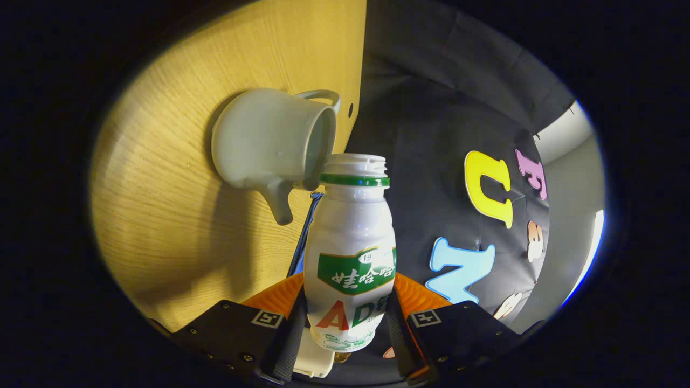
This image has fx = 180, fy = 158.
### what is distance between the white bottle at (x=350, y=253) and the pale teapot at (x=264, y=139)
[cm] Just the number.
7.4

### Where along the depth axis is the pale teapot at (x=264, y=139), counting from the camera, in cm? Just the number.
7.0

### Where along the depth axis is the surface at (x=372, y=252), counting from the camera, in cm? Just the number.
8.1

### The surface at (x=414, y=207) farther than the surface at (x=373, y=293) by, in cm? Just the number.
38.1

### Which would the camera see as farther away: the white bottle at (x=350, y=253) or the surface at (x=388, y=136)?
surface at (x=388, y=136)

